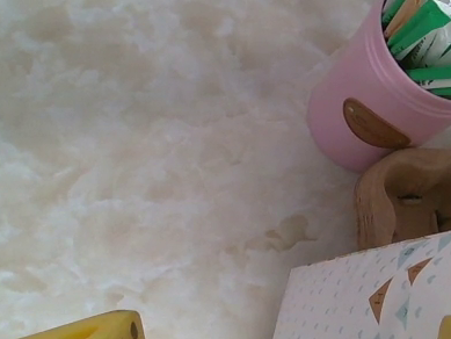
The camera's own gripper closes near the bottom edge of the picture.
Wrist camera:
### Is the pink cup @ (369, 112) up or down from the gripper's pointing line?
down

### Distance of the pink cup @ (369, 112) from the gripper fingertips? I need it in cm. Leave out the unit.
25.5

